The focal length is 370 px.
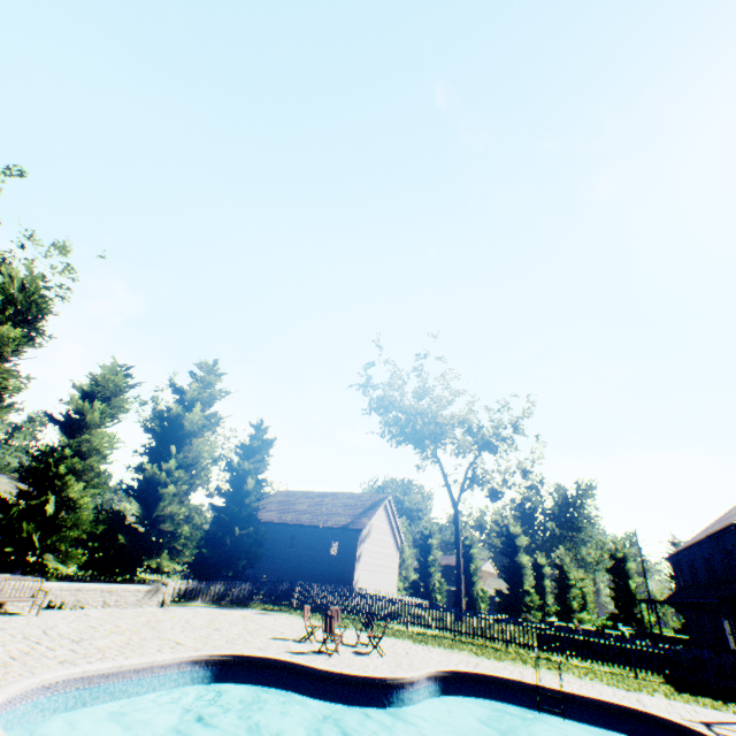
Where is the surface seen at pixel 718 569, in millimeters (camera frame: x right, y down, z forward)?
(21559, 12426, 22656)

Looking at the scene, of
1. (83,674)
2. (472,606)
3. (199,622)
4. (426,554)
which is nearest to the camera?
(83,674)

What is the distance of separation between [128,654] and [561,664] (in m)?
17.0

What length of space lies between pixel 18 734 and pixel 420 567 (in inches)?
1874

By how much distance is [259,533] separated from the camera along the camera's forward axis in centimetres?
2689

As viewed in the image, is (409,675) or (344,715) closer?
(344,715)

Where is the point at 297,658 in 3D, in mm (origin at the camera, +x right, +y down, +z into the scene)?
(-2150, 8828, 11188)

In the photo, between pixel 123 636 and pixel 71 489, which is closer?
pixel 123 636

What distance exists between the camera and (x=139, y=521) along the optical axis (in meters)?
18.6

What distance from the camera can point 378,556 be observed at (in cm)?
3806

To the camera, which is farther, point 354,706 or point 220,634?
point 220,634

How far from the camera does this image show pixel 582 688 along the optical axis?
12.2m

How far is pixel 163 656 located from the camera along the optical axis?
9.49m

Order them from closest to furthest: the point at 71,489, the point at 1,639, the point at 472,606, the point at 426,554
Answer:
1. the point at 1,639
2. the point at 71,489
3. the point at 472,606
4. the point at 426,554

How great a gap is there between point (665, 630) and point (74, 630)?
67.3 meters

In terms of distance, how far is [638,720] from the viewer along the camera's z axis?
10.5m

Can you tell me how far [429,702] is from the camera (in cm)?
1145

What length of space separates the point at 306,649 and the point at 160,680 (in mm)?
4820

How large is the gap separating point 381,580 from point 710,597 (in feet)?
86.3

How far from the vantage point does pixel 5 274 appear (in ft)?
50.5

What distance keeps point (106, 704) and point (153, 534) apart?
11681mm

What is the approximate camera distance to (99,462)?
17109 mm

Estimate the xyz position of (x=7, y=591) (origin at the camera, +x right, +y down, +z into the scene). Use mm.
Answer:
(-11710, 7265, 11953)
